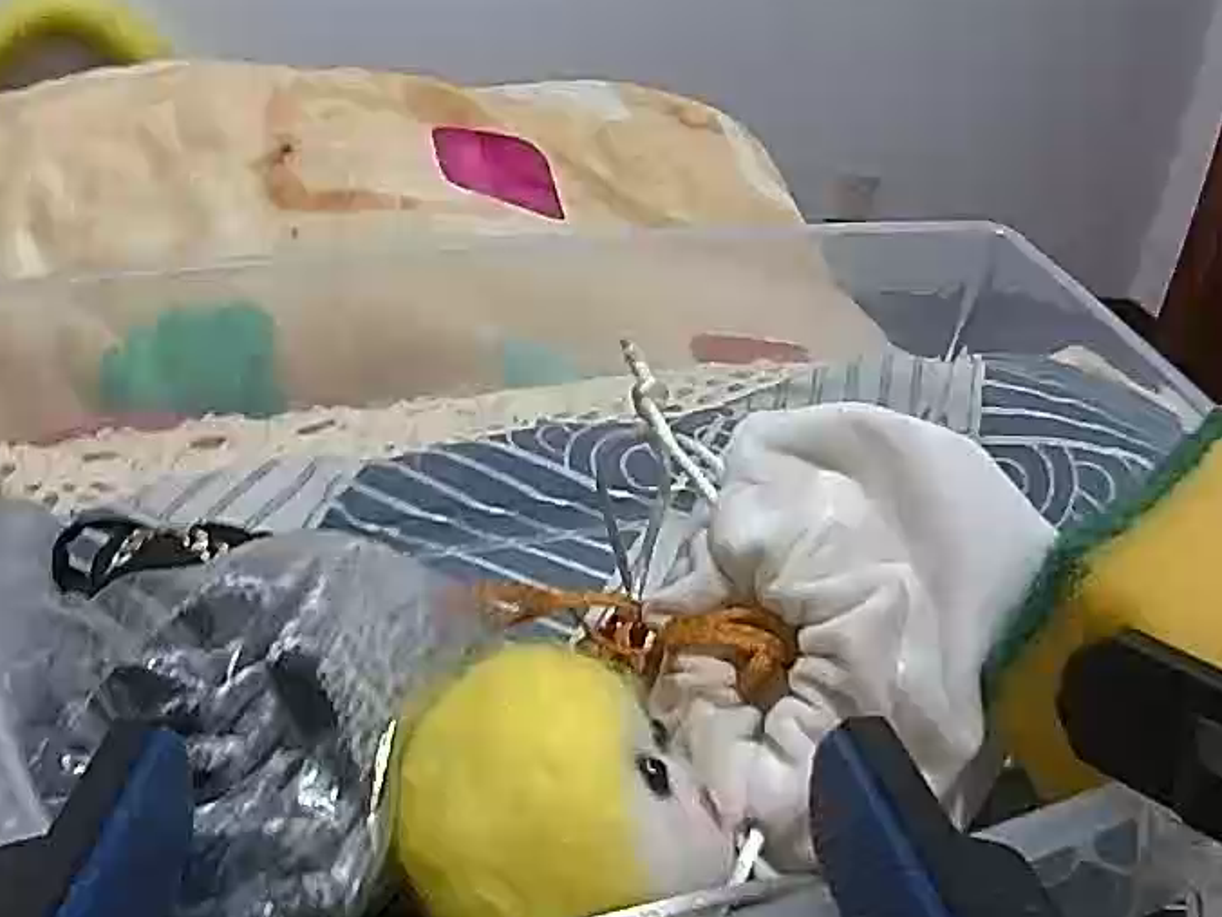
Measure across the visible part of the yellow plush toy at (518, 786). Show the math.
Actual size: about 3.5 cm
Edges: (388, 819), (665, 750)
Size in the image = sqrt((665 - 388)^2 + (819 - 750)^2) = 285 px
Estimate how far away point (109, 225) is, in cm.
58.9
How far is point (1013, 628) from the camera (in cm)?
14.4
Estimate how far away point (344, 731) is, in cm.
13.0
